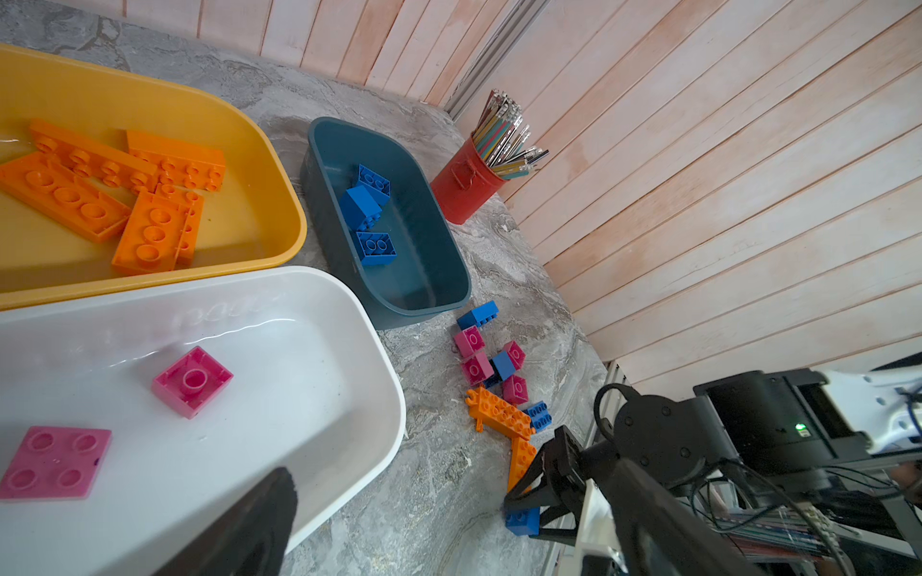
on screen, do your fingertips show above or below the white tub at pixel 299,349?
Below.

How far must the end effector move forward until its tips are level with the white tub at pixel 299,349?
About 18.4 cm.

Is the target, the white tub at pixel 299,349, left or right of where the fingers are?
Left.

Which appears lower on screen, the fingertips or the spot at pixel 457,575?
The spot at pixel 457,575.

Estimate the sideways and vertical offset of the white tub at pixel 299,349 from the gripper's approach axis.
Left 13.6 cm / down 8.6 cm.

